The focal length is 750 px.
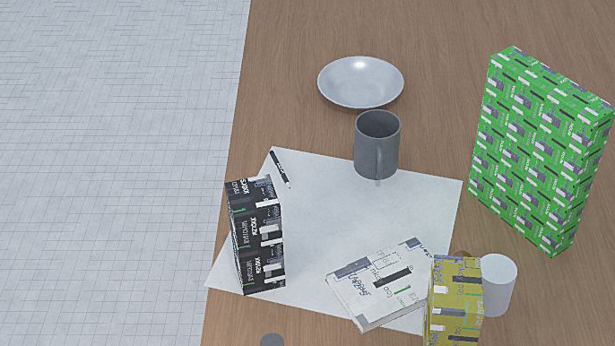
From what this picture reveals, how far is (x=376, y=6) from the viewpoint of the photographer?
6.000 ft

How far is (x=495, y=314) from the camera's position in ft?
3.810

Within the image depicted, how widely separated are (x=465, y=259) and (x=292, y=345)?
0.978 ft

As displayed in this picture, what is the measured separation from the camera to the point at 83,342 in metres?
2.114

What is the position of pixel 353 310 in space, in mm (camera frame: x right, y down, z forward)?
(71, 212, 1155)

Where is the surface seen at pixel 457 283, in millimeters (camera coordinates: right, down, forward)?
(200, 148, 1002)

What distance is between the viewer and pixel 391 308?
115.6cm

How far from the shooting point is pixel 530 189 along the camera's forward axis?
1.217 m

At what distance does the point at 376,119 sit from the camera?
4.570 ft

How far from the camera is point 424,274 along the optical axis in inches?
47.35

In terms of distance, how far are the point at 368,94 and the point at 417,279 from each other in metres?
0.504

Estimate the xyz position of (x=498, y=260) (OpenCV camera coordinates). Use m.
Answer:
(0.291, 0.133, 1.142)

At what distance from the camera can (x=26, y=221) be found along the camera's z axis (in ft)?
8.058

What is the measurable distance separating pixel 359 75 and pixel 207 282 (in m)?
0.616

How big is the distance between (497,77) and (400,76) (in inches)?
16.37

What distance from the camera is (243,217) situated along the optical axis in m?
1.080

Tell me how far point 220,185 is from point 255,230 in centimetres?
146.9
